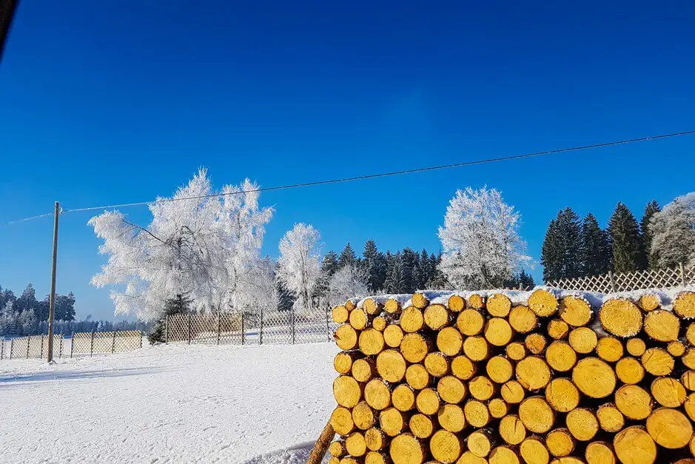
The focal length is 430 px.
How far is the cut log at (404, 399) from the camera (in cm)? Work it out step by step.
Edge pixels: (403, 384), (403, 411)
Actual size ≈ 21.6 cm
Size in pixels = 411 − 384 = 27 px
Distance from the camera = focal length × actual size ÷ size in pixels = 430 × 21.6 ÷ 27 = 344.0 cm
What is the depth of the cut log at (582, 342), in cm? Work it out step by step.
Edge pixels: (568, 340), (597, 340)
Actual size ≈ 18.8 cm
Size in pixels = 597 − 568 = 29 px
Distance from the camera = focal length × actual size ÷ size in pixels = 430 × 18.8 ÷ 29 = 278.8 cm
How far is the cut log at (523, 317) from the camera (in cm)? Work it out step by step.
Edge pixels: (508, 319), (538, 319)
Actual size ≈ 20.8 cm
Size in pixels = 538 − 508 = 30 px
Distance from the camera = focal length × actual size ÷ size in pixels = 430 × 20.8 ÷ 30 = 298.1 cm
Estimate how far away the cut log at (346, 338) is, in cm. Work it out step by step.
Edge pixels: (346, 323), (346, 350)
Actual size ≈ 23.2 cm
Size in pixels = 350 − 323 = 27 px
Distance from the camera = focal length × actual size ÷ size in pixels = 430 × 23.2 ÷ 27 = 369.5 cm
